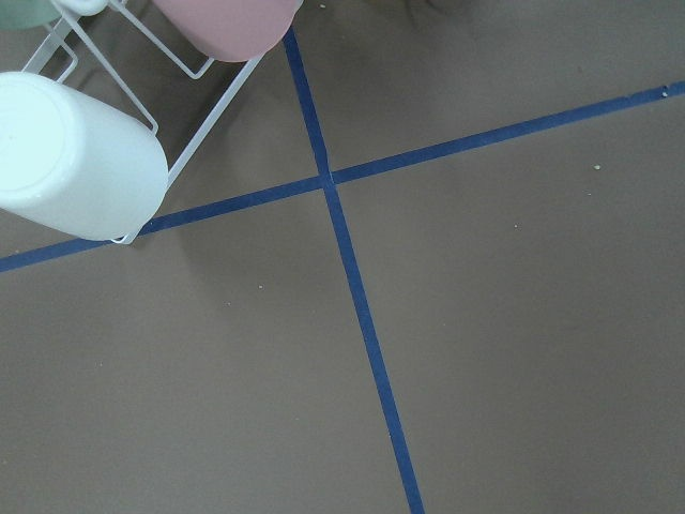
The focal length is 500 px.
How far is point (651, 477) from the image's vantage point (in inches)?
14.27

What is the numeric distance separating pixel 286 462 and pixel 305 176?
0.21 meters

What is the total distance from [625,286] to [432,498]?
0.21 m

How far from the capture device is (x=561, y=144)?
1.204 feet

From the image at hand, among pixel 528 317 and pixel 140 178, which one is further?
pixel 528 317

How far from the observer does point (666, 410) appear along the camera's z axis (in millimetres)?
364

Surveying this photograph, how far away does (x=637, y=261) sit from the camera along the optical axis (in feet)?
1.20

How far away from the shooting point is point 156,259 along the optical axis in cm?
35.7

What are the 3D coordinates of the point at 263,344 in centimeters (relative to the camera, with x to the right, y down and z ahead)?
(-5.7, 6.1, 35.7)

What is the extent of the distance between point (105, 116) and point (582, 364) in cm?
34.6

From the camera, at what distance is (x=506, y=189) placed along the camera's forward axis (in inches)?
14.37

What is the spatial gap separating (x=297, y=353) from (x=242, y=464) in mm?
87

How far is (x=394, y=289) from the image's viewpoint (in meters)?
0.36

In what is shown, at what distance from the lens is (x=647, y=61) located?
0.37 meters

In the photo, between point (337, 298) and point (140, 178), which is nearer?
point (140, 178)

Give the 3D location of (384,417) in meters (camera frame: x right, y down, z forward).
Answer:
(0.030, 0.114, 0.359)

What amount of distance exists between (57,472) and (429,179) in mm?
340

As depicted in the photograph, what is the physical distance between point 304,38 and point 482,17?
0.435ft

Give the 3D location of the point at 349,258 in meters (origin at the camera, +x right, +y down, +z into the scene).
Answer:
(0.005, 0.000, 0.361)

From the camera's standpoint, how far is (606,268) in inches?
14.38
